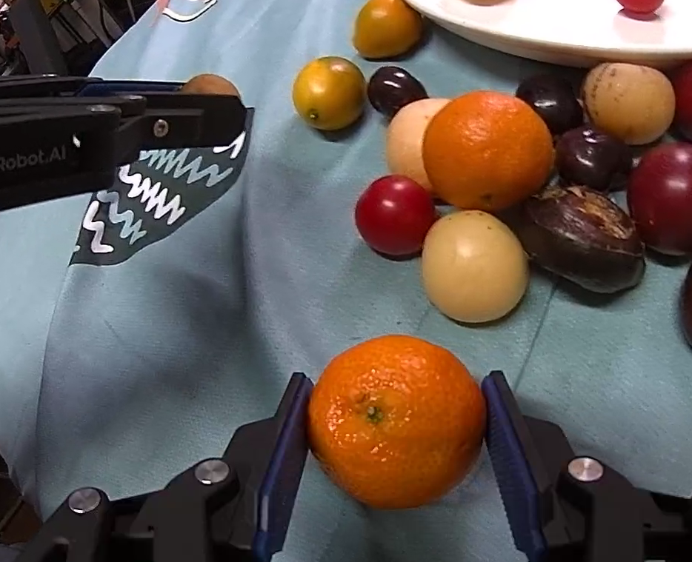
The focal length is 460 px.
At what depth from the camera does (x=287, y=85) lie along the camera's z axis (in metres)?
0.26

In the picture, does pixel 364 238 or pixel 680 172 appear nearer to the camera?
pixel 680 172

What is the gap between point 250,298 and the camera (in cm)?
19.9

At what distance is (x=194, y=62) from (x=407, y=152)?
248 mm

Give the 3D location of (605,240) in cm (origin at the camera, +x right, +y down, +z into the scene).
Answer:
(7.9, -1.2, 12.3)

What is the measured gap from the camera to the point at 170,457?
17.9 centimetres

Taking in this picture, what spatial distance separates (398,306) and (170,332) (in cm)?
11.3

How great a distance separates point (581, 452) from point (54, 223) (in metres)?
0.38

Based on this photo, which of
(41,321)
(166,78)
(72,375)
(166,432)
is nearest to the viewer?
(166,432)

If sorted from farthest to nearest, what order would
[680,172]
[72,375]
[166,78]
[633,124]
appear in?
[166,78] → [72,375] → [633,124] → [680,172]

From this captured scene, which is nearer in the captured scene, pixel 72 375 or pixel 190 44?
pixel 72 375

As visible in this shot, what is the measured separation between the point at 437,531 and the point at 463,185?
11.4cm

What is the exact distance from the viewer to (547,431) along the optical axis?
8.7 centimetres

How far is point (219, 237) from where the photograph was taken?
0.22 metres

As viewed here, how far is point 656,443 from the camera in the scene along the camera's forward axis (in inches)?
4.57

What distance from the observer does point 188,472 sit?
0.08m

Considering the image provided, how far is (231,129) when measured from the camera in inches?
5.82

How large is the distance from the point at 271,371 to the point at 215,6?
374mm

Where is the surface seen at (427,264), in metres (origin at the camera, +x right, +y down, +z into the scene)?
(0.027, -0.005, 0.151)

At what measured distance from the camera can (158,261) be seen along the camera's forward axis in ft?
0.77

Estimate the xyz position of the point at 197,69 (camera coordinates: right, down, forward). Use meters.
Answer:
(-0.122, -0.165, 0.321)

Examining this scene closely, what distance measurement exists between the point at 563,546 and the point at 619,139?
154 millimetres
